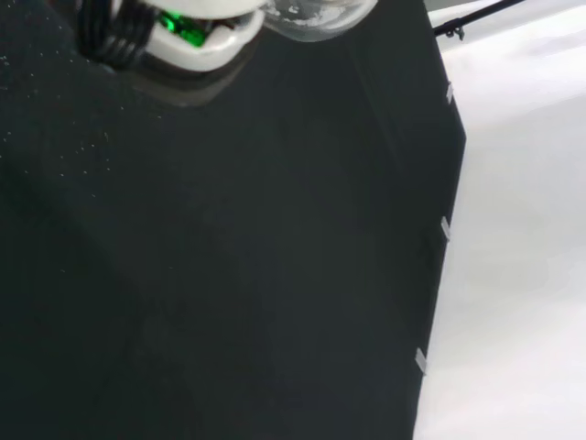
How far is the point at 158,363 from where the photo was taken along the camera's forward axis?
1.267 ft

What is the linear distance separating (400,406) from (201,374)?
0.41m

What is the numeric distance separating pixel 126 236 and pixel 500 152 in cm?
86.7

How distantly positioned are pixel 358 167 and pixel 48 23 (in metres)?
0.42

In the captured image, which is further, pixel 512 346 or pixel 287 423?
pixel 512 346

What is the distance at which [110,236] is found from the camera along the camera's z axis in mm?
359

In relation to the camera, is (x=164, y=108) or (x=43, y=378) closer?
(x=43, y=378)

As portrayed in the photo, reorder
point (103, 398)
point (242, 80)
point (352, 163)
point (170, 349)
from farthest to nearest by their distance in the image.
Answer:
point (352, 163) > point (242, 80) > point (170, 349) > point (103, 398)

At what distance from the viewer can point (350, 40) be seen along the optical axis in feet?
2.28

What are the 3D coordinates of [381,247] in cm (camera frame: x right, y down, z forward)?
(11.3, 3.4, 73.4)

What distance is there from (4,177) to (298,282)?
30.6 centimetres

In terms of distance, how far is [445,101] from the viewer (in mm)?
1032

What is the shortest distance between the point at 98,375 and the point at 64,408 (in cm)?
2.8

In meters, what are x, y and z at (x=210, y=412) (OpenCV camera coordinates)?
(-0.065, 0.145, 0.427)

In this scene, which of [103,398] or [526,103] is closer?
[103,398]

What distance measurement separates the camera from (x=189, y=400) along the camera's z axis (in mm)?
410

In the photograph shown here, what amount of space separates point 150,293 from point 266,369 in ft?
0.51

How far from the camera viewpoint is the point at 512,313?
847mm

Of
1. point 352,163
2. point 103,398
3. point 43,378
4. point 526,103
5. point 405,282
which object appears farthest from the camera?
point 526,103

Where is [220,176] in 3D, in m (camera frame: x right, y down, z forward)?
(-0.062, -0.036, 0.457)

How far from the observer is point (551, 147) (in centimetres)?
102.2

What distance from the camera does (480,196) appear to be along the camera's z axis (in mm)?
1016

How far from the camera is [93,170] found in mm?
351
